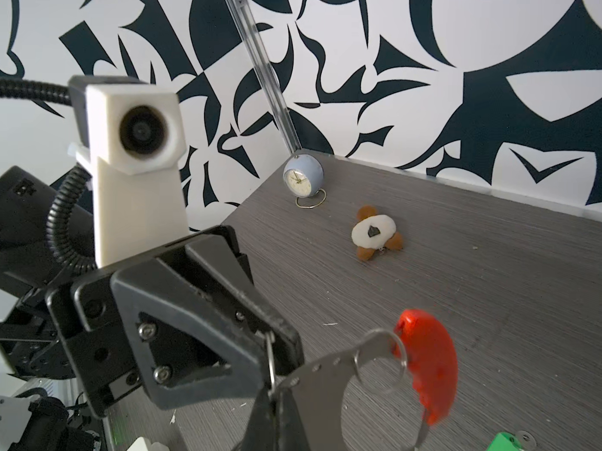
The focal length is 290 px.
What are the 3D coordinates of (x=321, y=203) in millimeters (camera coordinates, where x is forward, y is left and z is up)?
(667, -42, 45)

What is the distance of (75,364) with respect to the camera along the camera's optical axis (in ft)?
0.40

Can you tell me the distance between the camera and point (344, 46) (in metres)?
0.59

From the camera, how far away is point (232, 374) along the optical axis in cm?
10.4

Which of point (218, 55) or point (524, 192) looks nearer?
point (524, 192)

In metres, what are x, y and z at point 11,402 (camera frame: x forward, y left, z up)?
(0.347, 0.389, -0.224)

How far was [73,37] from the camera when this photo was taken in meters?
0.52

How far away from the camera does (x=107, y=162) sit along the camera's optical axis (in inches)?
4.61

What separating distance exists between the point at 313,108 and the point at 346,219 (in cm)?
32.0

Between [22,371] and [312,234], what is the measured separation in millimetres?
478

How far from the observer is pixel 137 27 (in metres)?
0.58

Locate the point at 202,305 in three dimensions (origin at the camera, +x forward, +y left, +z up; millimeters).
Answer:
(110, 39, -30)

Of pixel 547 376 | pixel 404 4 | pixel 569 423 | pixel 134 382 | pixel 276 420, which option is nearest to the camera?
pixel 276 420

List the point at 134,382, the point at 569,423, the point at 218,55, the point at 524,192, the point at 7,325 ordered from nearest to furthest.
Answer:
1. the point at 134,382
2. the point at 7,325
3. the point at 569,423
4. the point at 524,192
5. the point at 218,55

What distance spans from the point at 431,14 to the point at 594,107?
0.24 m

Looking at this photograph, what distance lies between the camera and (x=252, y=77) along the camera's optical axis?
0.78 m

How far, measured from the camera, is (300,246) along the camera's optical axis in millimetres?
600

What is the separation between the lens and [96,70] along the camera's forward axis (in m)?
0.56

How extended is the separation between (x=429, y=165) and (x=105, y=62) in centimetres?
68.6

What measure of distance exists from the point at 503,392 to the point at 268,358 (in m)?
0.36

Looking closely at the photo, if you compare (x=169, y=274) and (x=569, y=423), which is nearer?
(x=169, y=274)

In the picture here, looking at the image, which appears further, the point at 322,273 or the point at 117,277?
the point at 322,273

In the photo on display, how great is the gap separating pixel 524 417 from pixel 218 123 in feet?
2.52
